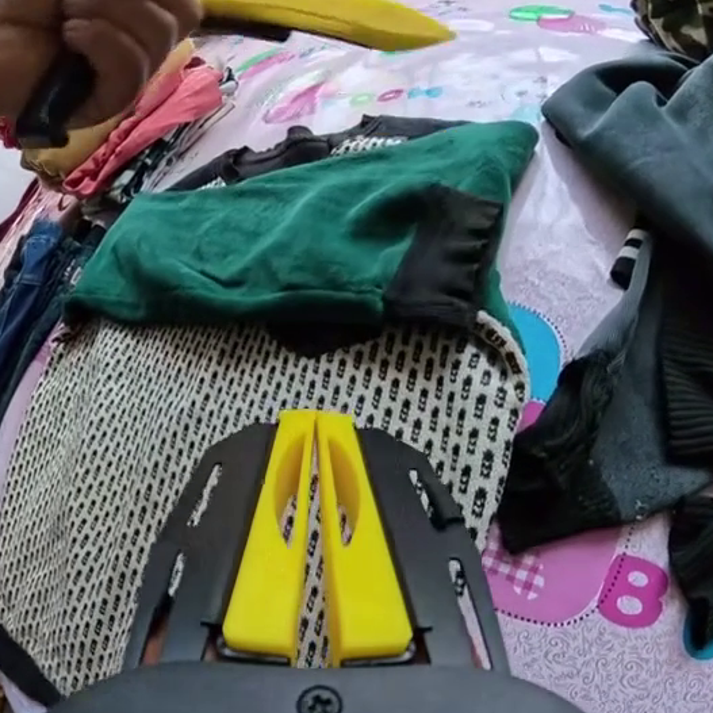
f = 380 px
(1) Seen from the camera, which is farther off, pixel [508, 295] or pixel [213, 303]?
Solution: Pixel [213, 303].
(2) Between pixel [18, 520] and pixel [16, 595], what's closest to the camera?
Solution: Pixel [16, 595].
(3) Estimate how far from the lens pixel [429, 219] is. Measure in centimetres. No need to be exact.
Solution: About 33 cm.
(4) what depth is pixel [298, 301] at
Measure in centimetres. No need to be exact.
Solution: About 34 cm.
